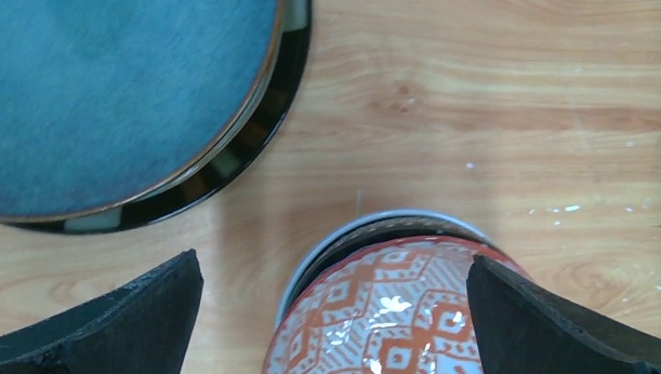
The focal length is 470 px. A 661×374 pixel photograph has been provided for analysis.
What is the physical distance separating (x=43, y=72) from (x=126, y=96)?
37 millimetres

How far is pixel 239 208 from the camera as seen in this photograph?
0.259m

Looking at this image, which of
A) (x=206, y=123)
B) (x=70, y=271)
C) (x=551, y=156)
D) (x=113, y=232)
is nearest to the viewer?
(x=206, y=123)

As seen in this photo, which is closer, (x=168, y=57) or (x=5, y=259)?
(x=168, y=57)

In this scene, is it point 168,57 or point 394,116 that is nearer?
point 168,57

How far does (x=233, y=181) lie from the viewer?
23.5 cm

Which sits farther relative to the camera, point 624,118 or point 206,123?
point 624,118

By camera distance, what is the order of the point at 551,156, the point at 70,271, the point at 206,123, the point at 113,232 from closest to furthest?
the point at 206,123 < the point at 113,232 < the point at 70,271 < the point at 551,156

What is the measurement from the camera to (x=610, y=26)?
0.284 meters

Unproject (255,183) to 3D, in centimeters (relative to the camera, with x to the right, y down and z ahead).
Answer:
(-4.1, -0.2, 26.0)

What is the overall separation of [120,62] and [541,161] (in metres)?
0.234

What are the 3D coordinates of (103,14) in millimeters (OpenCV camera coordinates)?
(-102, -77, 215)

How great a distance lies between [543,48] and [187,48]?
203 millimetres

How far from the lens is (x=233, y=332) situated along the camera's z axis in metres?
0.258

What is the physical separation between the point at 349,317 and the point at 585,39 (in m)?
0.231

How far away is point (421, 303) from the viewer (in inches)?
6.55

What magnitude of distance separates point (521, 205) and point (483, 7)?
119mm

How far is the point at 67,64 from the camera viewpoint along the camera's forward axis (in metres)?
0.213

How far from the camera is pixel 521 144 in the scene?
277mm

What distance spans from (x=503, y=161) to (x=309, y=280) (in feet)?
0.501

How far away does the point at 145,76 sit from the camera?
21.4cm

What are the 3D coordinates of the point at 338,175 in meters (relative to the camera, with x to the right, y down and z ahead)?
(0.004, -0.006, 0.265)

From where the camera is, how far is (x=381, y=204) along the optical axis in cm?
26.8
